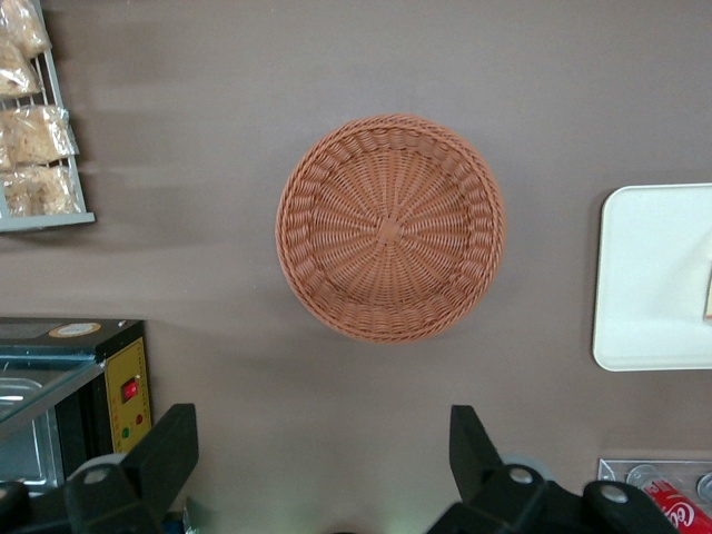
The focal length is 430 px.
Input: Is the basket @ (389, 226) further left than the gripper is? (Y/N)
Output: N.
Input: how much further does the gripper need to advance to be level with the basket @ (389, 226)
Output: 44.4 cm.
Input: Along the gripper frame's vertical axis, how far is the basket @ (389, 226) from where the gripper points?
Output: 4.3 cm up.
